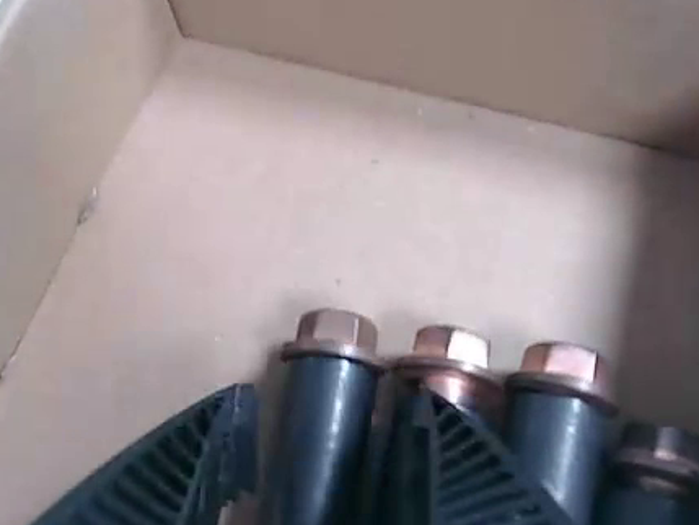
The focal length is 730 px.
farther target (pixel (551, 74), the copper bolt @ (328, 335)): Pixel (551, 74).
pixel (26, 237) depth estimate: 16.3 centimeters.
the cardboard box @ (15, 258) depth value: 16.1 centimeters.
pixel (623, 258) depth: 17.8 centimeters.
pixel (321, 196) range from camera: 18.5 centimeters.
